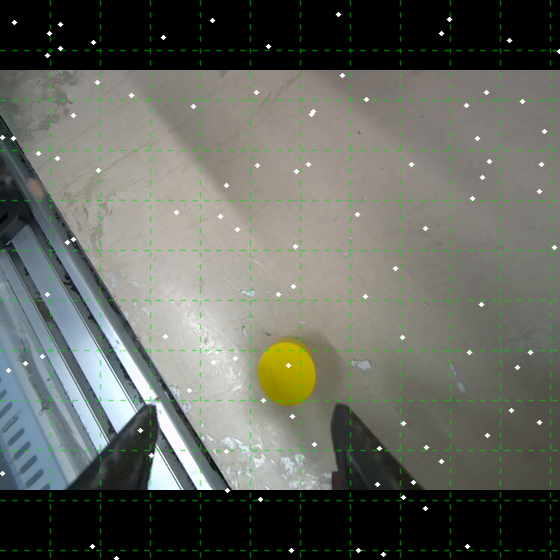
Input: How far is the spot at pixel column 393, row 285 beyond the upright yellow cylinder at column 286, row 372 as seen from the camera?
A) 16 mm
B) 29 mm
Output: B)
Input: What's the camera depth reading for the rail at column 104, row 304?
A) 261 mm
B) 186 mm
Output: B)
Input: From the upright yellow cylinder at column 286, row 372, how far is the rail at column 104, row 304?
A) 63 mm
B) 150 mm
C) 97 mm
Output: B)
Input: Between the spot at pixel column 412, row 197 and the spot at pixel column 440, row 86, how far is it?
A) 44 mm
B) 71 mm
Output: B)
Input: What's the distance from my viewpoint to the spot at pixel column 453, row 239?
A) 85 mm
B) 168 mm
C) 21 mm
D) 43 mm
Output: B)
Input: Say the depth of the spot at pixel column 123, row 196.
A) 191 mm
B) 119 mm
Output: A)
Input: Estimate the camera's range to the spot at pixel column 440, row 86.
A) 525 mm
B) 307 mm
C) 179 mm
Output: C)
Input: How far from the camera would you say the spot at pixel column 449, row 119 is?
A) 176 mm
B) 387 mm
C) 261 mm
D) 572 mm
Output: A)
